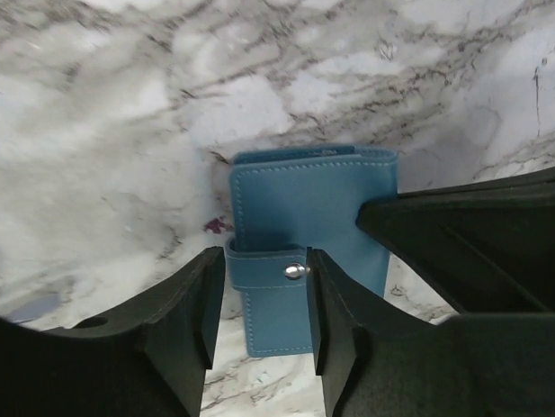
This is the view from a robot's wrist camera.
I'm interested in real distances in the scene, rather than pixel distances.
<question>How far are point (261, 334) and point (453, 249) from each other?</question>
<answer>107 mm</answer>
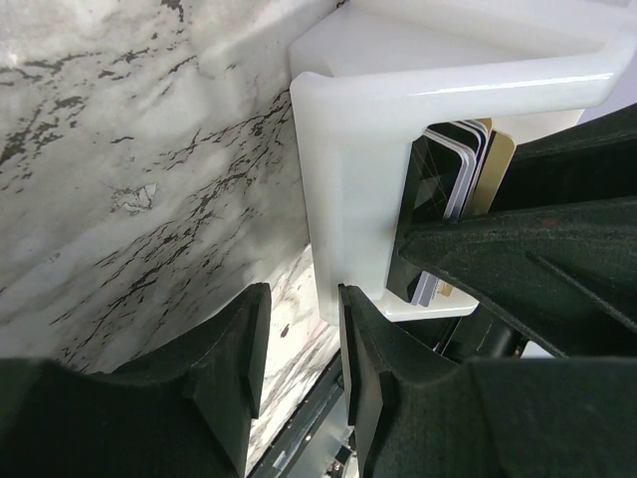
<question>How far are point (618, 262) and point (48, 110) from each other?</question>
<answer>134 mm</answer>
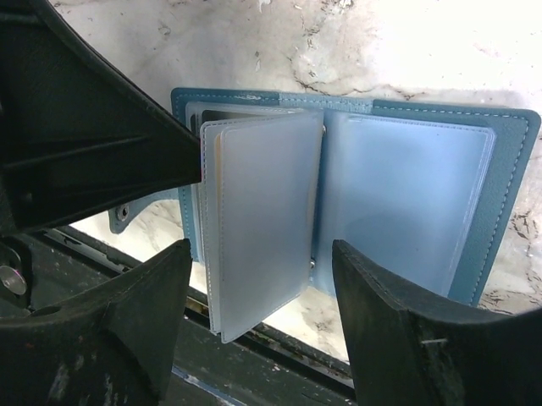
<question>How far are point (199, 331) and point (354, 373) from each other?</question>
<answer>162 mm</answer>
